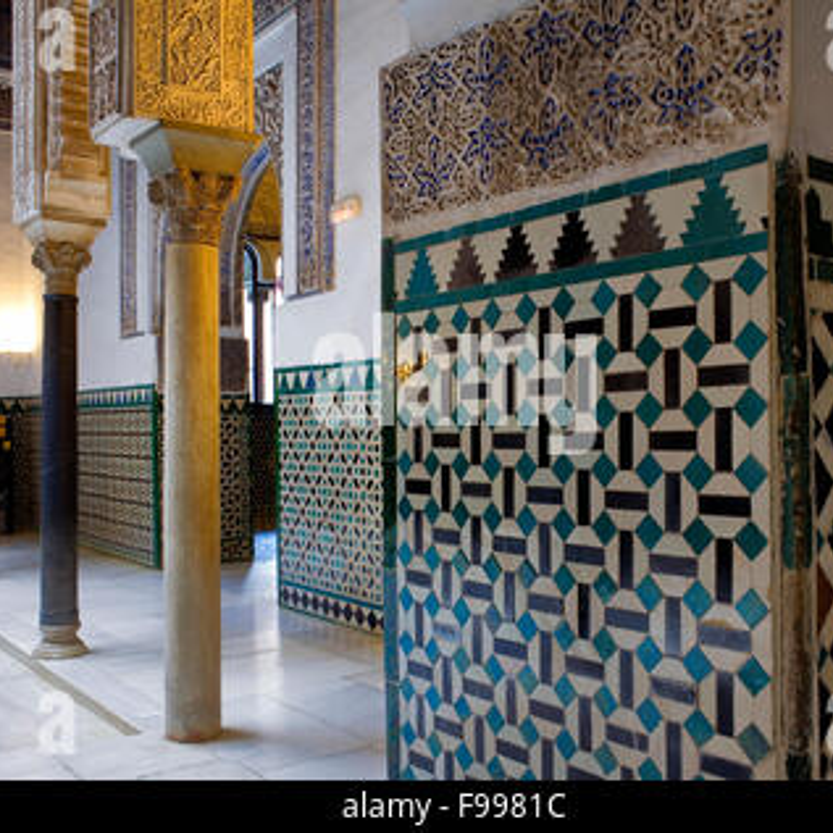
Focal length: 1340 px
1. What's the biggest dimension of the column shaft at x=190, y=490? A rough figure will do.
1.8 meters
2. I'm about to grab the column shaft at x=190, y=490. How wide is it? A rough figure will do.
0.2 meters
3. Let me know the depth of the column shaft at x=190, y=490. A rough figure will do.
4.8 meters
